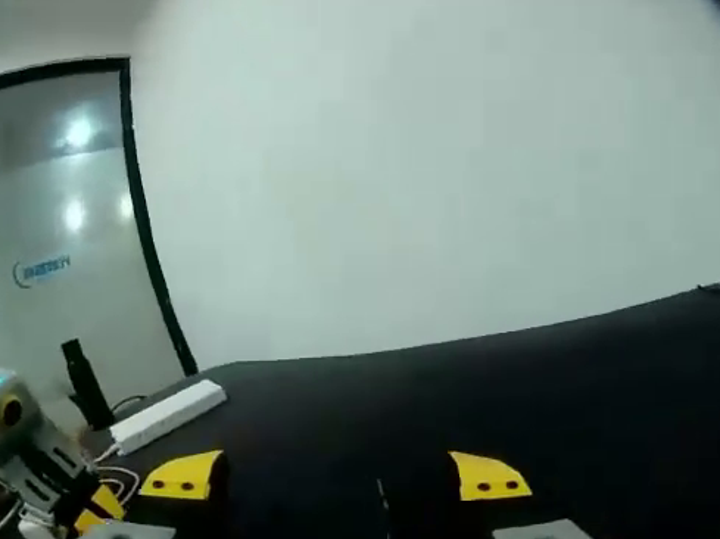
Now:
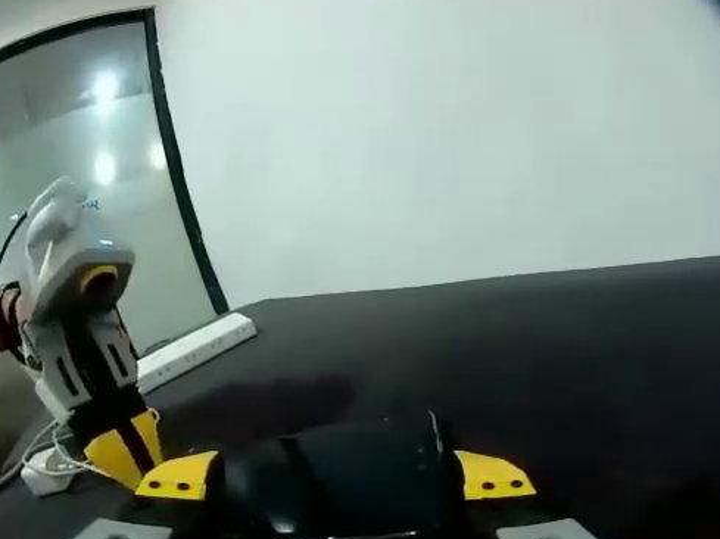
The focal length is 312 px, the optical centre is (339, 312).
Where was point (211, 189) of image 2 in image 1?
[178, 251]
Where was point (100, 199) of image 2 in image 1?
[72, 254]
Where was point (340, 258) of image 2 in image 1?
[302, 325]
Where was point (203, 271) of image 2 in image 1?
[172, 330]
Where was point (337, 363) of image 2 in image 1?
[301, 432]
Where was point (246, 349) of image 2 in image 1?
[218, 416]
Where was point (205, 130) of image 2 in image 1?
[173, 191]
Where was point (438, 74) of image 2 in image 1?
[390, 149]
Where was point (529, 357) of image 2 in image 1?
[466, 423]
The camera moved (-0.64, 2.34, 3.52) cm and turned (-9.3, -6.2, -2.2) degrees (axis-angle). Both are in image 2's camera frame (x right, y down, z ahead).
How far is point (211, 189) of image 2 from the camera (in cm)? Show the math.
In image 1: (178, 251)
Lens distortion: too large to triangulate
Estimated depth ≈ 84.9 cm
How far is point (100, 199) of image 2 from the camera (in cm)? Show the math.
In image 1: (72, 254)
Lens distortion: too large to triangulate
Estimated depth ≈ 81.2 cm
